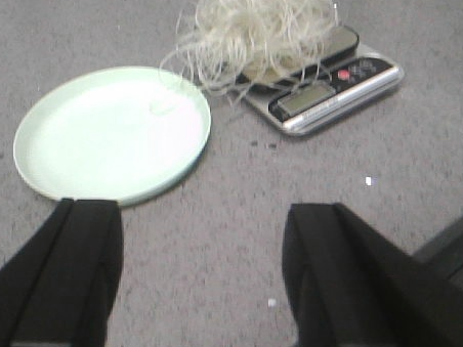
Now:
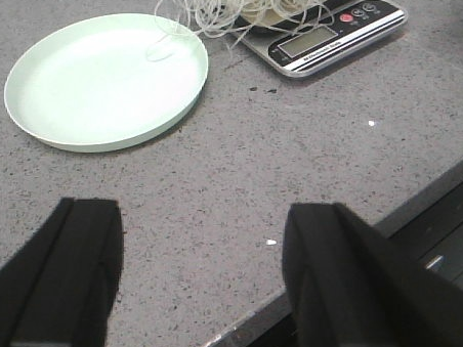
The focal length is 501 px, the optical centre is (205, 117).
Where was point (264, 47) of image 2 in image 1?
[265, 103]
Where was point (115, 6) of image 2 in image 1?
[120, 57]
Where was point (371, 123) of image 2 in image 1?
[368, 181]
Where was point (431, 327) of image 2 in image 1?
on the gripper
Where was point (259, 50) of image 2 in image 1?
[260, 106]
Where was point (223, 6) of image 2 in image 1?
[225, 64]
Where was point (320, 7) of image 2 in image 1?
[318, 66]
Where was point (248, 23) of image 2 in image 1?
[249, 80]
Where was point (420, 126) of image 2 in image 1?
[415, 184]
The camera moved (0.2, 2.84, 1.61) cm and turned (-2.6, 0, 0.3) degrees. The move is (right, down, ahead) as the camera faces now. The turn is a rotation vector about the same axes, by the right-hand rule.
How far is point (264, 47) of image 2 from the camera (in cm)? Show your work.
Same point in image 1: (265, 103)
Lens distortion: small
Without the rotation = (265, 103) rotated by (2.6, 0, -0.3) degrees = (265, 80)
Shift in y = 80 - 47 = 33 px
Pixels from centre = 80 - 117 = -37 px
Depth = (focal length · move down - pixels from centre · move ahead) / shift = (501 · 2.84 - (-37) · 1.61) / 33 = (1422.84 - (-59.57)) / 33 = 1482.41 / 33 = 44.9 cm
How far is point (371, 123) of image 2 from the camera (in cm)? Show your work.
Same point in image 1: (368, 181)
Lens distortion: small
Without the rotation = (368, 181) rotated by (2.6, 0, -0.3) degrees = (368, 157)
Shift in y = 157 - 123 = 34 px
Pixels from centre = 157 - 117 = 40 px
Depth = (focal length · move down - pixels from centre · move ahead) / shift = (501 · 2.84 - 40 · 1.61) / 34 = (1422.84 - 64.4) / 34 = 1358.44 / 34 = 40.0 cm
